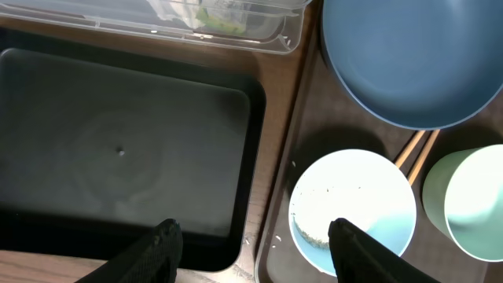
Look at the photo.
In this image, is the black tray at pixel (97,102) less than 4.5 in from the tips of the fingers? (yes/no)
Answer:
No
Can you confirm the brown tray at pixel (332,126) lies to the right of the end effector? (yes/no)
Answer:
Yes
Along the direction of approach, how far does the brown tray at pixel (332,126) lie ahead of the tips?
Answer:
~19.4 cm
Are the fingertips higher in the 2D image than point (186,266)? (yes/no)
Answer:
Yes
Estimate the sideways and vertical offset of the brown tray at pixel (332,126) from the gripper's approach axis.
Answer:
8.9 cm right, then 3.8 cm down
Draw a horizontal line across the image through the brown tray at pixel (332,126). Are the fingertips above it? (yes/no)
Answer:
No
